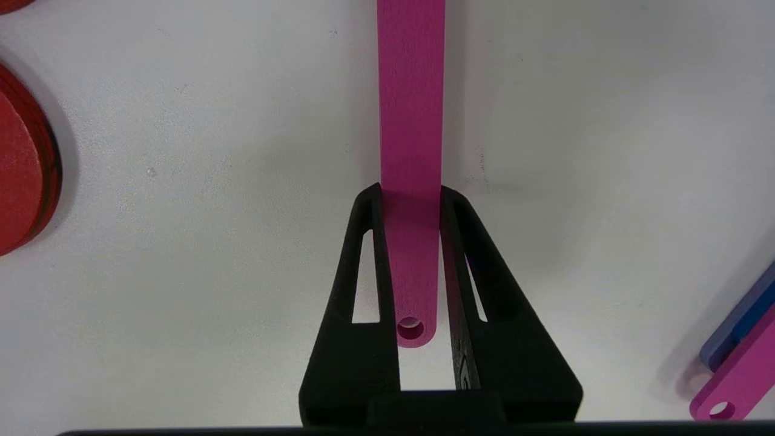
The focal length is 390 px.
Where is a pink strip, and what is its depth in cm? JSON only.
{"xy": [410, 19], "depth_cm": 9.5}
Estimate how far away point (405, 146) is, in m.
0.106
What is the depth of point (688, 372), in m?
0.153
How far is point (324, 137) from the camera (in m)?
0.121
